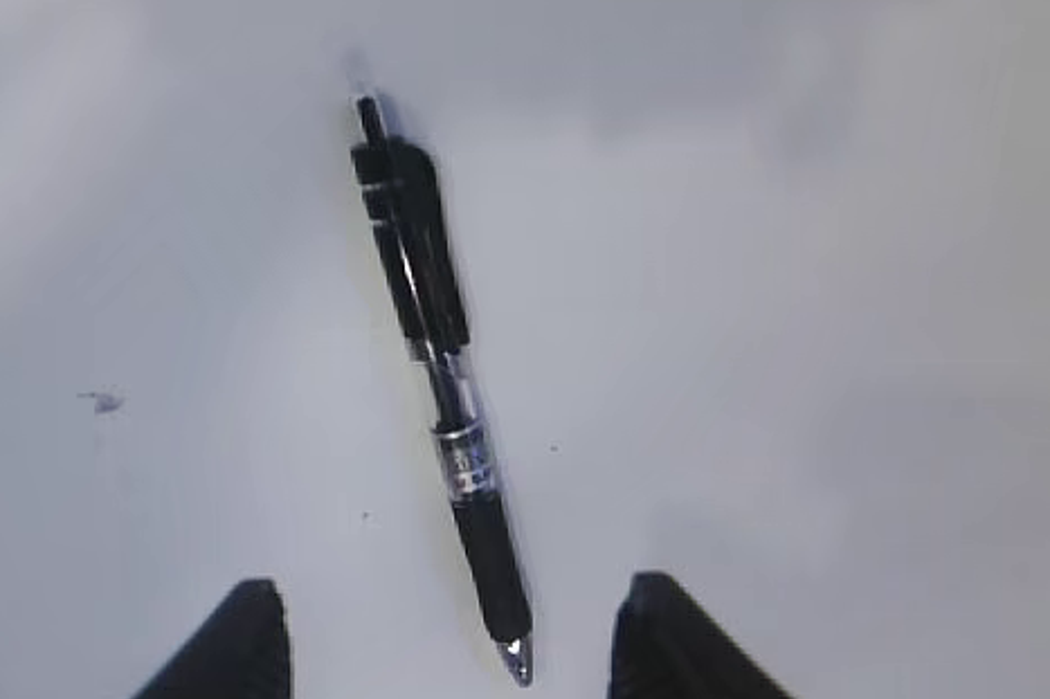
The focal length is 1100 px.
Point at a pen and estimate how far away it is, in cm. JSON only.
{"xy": [392, 167], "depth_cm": 22.5}
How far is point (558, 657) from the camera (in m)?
0.279
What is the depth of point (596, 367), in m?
0.255
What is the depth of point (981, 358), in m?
0.270
